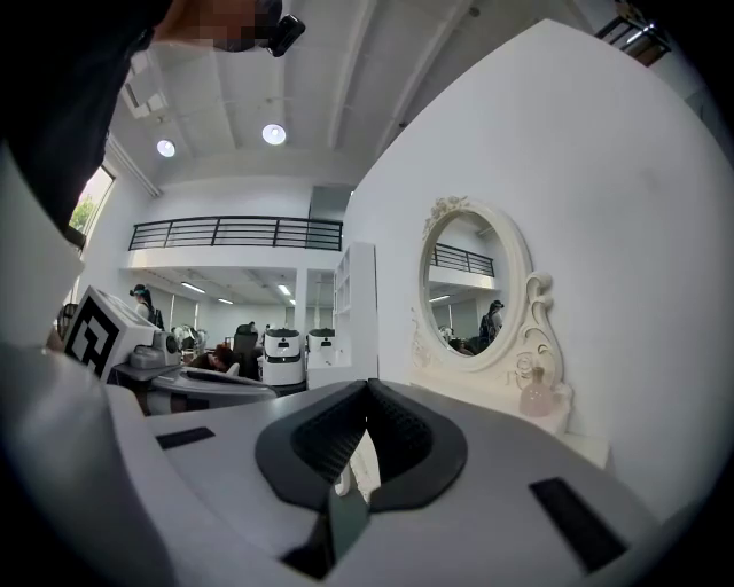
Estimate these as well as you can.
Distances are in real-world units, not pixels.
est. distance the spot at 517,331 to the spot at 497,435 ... 487 millimetres
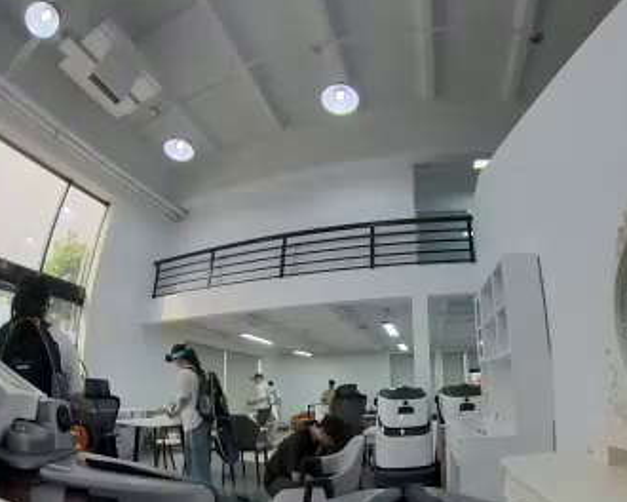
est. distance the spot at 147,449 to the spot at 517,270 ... 4329 millimetres
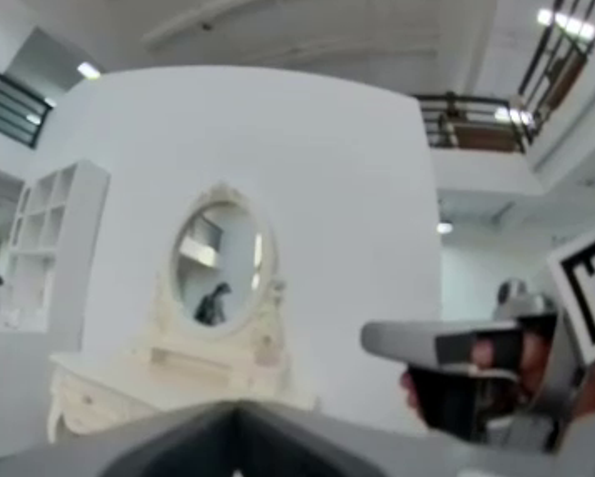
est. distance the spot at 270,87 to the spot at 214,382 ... 1478 millimetres
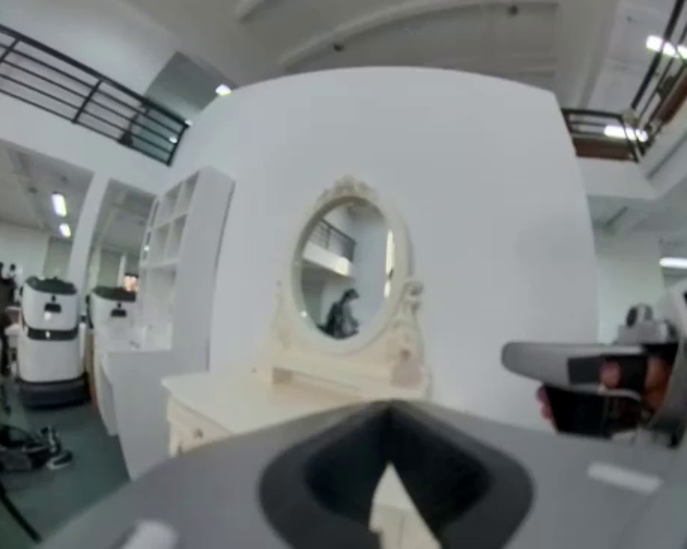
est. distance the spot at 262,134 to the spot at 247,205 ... 579 millimetres
